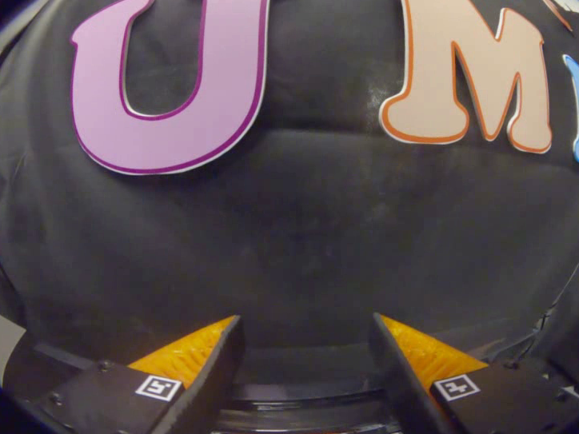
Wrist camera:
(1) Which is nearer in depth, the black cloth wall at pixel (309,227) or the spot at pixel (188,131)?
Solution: the spot at pixel (188,131)
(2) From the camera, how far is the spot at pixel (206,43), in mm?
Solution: 190 millimeters
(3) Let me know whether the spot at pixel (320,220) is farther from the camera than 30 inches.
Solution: no
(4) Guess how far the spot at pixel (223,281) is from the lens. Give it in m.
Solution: 0.318 meters
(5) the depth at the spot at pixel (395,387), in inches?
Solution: 3.2 inches
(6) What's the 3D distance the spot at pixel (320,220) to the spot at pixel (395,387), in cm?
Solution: 21.0 centimeters
